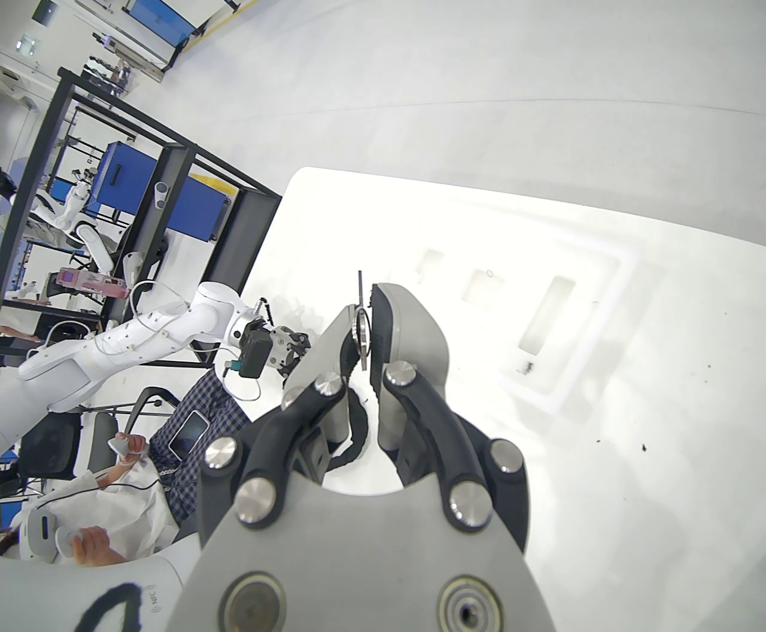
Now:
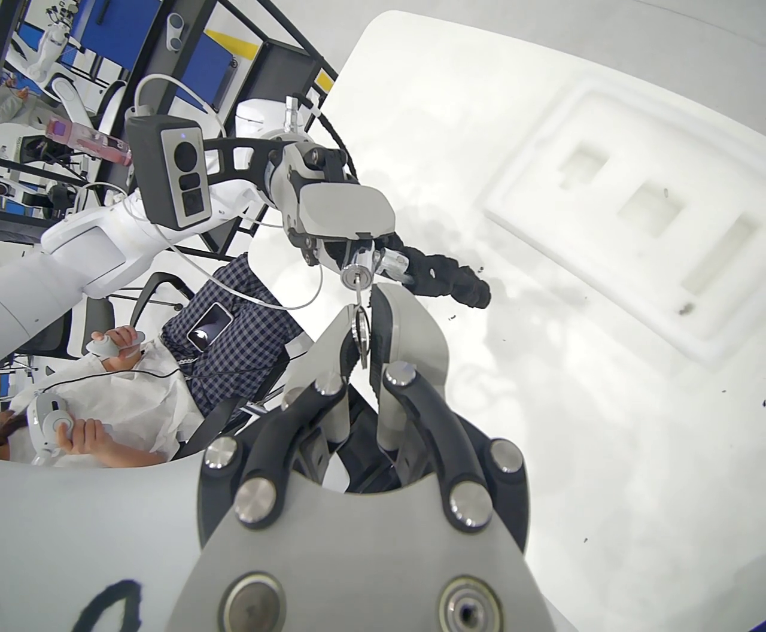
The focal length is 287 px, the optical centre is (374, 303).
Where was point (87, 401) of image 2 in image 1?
[73, 517]
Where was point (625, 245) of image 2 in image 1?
[471, 321]
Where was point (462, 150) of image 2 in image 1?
[358, 262]
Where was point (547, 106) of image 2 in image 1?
[407, 222]
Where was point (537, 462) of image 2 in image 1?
hidden
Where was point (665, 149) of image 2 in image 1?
[487, 240]
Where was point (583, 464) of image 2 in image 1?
hidden
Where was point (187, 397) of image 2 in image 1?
[165, 509]
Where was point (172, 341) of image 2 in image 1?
[156, 452]
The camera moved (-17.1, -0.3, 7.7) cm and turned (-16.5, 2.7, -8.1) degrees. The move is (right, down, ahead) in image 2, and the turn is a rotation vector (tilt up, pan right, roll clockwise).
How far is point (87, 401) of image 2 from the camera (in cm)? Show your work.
Match in image 1: (73, 517)
Lens distortion: too large to triangulate
Depth by eye ≈ 69.2 cm
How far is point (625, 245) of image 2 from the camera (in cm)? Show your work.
Match in image 1: (471, 321)
Lens distortion: too large to triangulate
Depth by eye ≈ 30.8 cm
